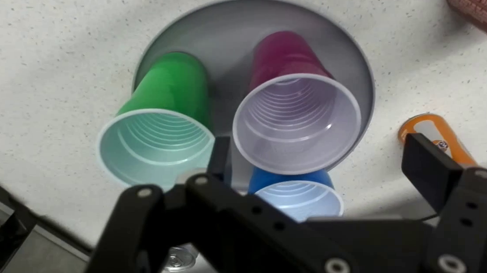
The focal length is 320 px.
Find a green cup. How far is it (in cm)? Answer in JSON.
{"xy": [155, 140], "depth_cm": 30.5}
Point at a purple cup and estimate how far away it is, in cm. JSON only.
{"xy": [298, 116], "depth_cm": 30.1}
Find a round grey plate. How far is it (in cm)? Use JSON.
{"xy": [218, 33], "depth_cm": 31.1}
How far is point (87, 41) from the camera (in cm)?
31.9
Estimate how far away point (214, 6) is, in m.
0.291
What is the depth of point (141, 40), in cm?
31.9
